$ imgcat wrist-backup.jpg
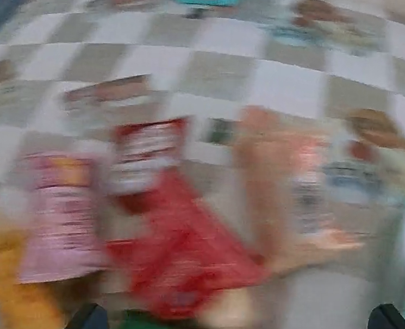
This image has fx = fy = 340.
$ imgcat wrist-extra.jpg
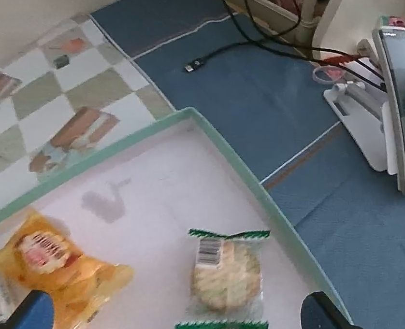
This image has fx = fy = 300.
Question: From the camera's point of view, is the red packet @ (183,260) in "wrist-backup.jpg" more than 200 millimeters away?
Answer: No.

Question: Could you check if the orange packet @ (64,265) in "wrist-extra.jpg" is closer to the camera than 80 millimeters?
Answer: No.

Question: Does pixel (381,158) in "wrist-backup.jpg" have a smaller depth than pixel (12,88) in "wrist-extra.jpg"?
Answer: Yes.

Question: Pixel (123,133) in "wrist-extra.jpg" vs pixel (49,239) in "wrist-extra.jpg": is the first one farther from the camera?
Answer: Yes.

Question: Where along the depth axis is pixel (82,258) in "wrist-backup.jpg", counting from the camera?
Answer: 197 millimeters.

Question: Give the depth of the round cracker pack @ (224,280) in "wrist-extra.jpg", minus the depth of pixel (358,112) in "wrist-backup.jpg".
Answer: -79 millimeters.

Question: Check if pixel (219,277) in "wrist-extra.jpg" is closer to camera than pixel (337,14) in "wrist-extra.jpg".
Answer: Yes.

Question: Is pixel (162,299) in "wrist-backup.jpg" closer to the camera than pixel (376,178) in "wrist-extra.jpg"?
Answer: Yes.

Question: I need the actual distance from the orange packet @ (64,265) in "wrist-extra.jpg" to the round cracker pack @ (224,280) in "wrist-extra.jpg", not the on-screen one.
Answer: 109 millimeters.

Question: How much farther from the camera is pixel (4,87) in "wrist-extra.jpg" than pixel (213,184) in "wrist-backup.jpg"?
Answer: 87 millimeters.

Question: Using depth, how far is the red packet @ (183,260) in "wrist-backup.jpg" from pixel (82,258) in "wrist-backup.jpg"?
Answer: 78 millimeters.

